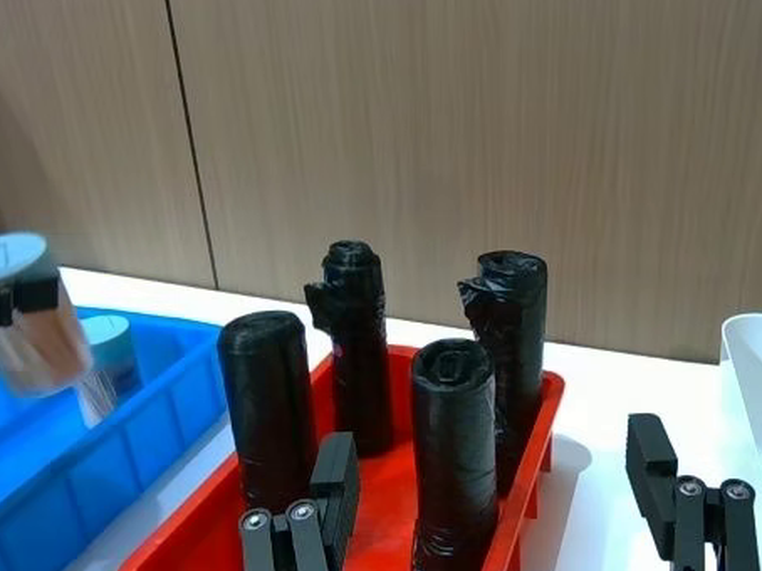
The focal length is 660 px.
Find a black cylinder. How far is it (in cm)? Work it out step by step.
Pixel: (452, 370)
Opposite edges: (417, 465), (494, 465)
Size in the image = 494 - 417 = 77 px
True size: about 3.8 cm
Depth = focal length * true size / size in the image = 660 * 3.8 / 77 = 32.6 cm
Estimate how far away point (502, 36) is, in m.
0.567
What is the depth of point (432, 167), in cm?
63.1
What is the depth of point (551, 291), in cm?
63.9
